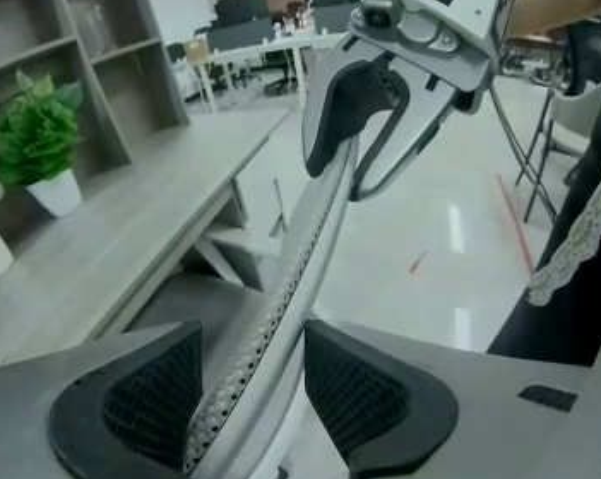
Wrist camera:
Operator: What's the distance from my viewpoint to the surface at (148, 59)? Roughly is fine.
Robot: 56 cm
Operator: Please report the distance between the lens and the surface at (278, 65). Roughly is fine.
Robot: 318 cm
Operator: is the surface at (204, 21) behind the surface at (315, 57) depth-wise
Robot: yep
